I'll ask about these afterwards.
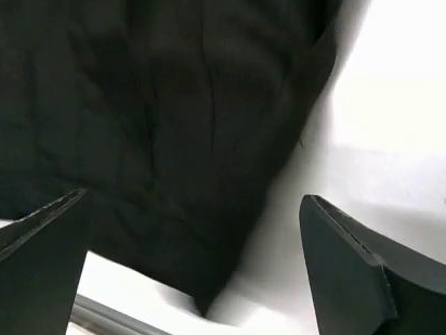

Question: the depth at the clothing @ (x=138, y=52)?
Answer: 253 mm

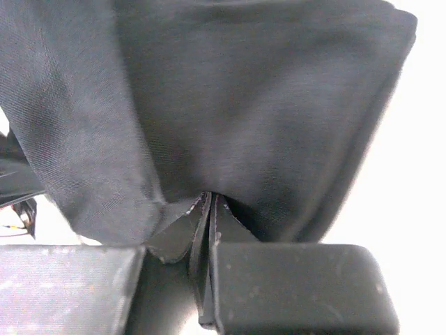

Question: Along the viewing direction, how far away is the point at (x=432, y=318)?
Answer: 128 mm

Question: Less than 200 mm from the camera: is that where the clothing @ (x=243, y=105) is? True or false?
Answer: true

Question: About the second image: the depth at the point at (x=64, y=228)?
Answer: 388 mm

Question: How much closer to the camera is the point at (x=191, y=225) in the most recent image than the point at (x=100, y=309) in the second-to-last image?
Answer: 266 mm

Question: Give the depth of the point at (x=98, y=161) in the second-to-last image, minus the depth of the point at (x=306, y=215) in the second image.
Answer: 157 mm

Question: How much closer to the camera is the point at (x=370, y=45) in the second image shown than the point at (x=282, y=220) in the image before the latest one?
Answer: 146 mm

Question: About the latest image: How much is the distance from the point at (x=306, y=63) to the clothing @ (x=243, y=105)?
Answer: 30 mm

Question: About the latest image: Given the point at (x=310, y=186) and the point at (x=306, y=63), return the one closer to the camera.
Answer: the point at (x=306, y=63)

